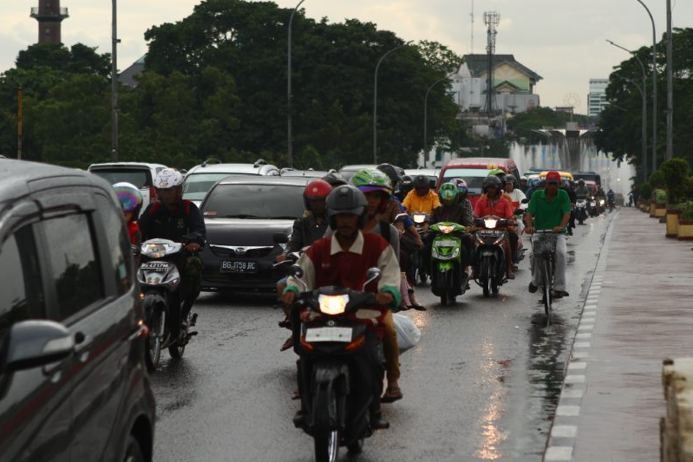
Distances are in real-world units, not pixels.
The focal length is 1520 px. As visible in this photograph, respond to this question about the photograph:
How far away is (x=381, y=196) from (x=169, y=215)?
2280 millimetres

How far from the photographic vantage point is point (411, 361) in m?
12.9

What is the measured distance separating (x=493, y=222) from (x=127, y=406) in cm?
1415

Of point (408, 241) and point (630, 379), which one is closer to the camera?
point (630, 379)

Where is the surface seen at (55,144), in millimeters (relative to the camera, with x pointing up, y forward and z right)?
(4348, 76560, -14566)

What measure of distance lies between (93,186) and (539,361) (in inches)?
299

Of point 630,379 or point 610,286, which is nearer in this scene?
point 630,379

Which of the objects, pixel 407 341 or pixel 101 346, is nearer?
pixel 101 346

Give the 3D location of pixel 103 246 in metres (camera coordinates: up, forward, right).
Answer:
(-0.06, 5.84, -0.93)

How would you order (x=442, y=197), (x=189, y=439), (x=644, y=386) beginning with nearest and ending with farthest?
(x=189, y=439)
(x=644, y=386)
(x=442, y=197)

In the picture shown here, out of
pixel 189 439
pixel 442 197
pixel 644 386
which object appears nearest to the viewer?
pixel 189 439

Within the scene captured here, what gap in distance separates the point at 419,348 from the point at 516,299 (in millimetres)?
5875

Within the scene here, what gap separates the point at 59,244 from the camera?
524cm

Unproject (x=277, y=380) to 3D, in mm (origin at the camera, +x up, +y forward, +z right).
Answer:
(-1137, 11551, -526)

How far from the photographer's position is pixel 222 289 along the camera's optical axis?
19.0 m

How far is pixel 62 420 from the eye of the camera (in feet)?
15.7

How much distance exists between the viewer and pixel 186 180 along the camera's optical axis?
3010 cm

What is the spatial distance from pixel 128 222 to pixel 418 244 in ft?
10.7

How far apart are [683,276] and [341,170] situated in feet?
60.9

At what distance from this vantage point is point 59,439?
4.75 meters

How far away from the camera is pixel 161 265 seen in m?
12.1

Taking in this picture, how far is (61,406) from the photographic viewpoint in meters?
4.79

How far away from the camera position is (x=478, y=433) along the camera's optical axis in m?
9.23
